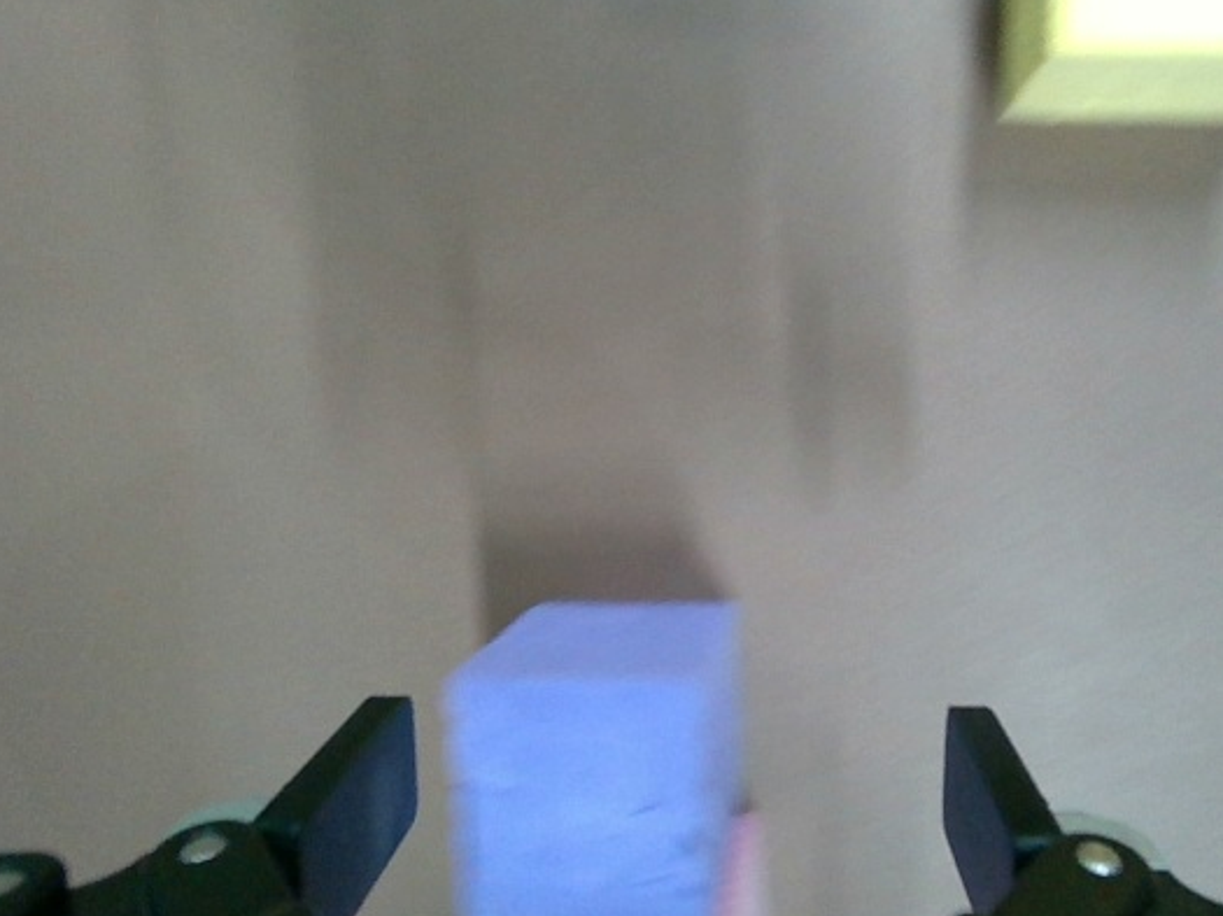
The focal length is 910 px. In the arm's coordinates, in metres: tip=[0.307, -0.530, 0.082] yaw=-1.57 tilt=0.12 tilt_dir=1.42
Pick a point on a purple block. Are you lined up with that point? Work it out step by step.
Purple block: pixel (597, 791)
Spot straight below the gripper: (705, 694)
Error right in the image ≈ -0.023 m
Error up in the image ≈ -0.020 m
Image right, in the arm's axes = (cos(yaw), sin(yaw)) = (cos(-1.57), sin(-1.57)) = (0.001, -1.000)
Image up, in the arm's axes = (-sin(yaw), cos(yaw)) = (1.000, 0.001)
Move = error right × image right + error up × image up = -0.023 × (0.001, -1.000) + (-0.020) × (1.000, 0.001) = (-0.020, 0.023) m
Goal = tip + move = (0.307, -0.530) + (-0.020, 0.023) = (0.287, -0.507) m
Distance to move = √((-0.020)² + 0.023²) = 0.030 m
Lined up (within 0.02 m)? 0.030 ≥ 0.02, so no
